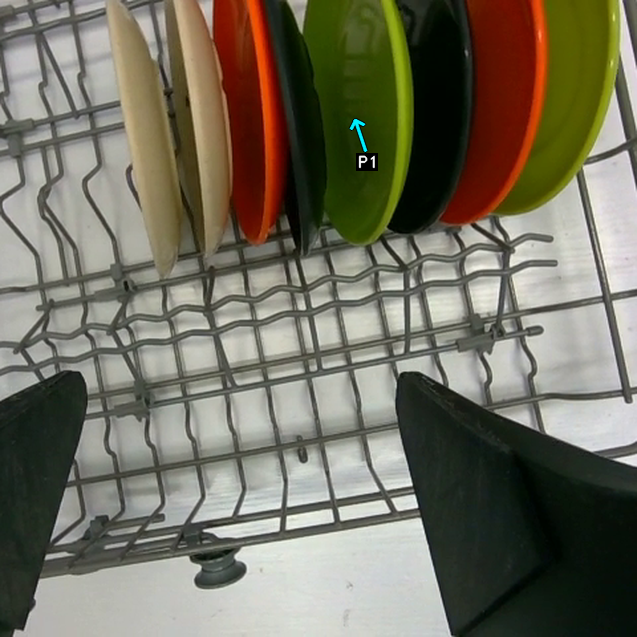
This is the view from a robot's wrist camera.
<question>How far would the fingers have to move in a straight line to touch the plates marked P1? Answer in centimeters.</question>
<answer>17</answer>
